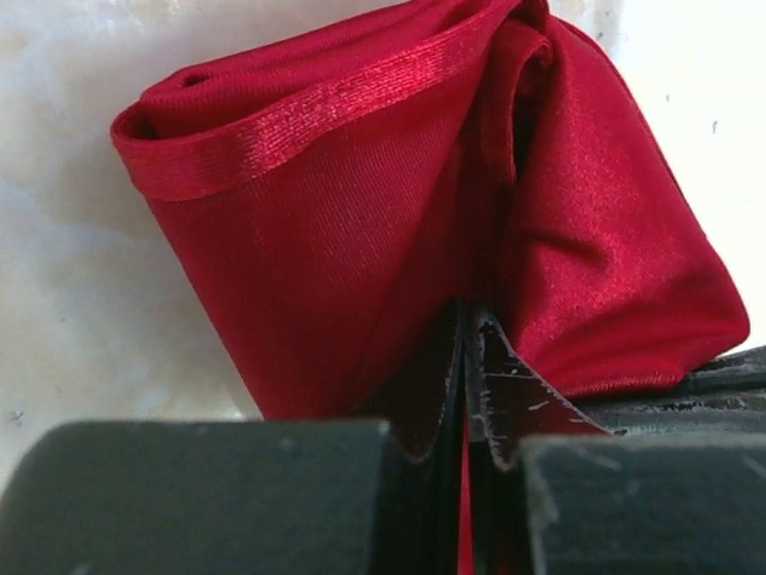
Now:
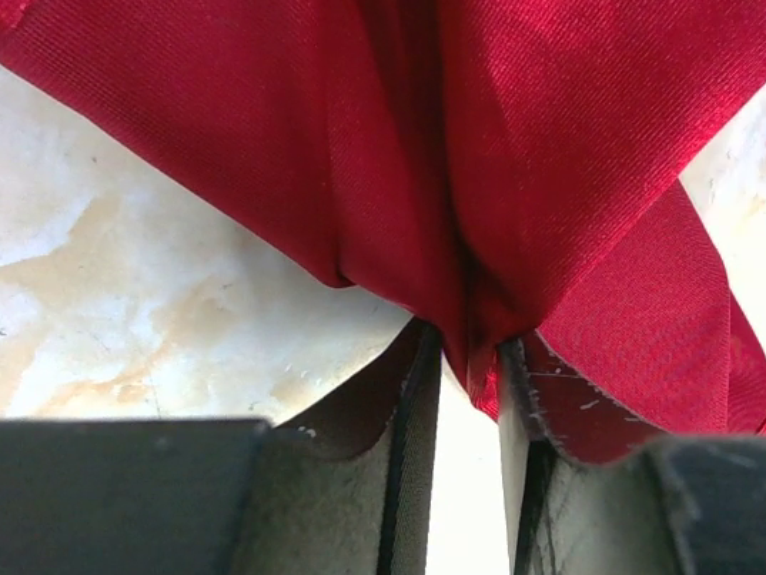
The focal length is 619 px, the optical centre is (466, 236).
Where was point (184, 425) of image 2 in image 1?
on the gripper
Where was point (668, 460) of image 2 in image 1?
on the gripper
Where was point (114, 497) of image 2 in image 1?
on the gripper
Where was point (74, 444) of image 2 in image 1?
on the gripper
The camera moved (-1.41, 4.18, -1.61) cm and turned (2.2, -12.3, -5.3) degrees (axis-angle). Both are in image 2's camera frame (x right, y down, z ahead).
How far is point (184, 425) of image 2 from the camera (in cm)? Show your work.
Match in image 1: it moves with the camera, so can't triangulate
Estimated depth ≈ 3.5 cm
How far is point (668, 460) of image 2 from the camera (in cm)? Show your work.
Match in image 1: it moves with the camera, so can't triangulate
Estimated depth ≈ 3.8 cm
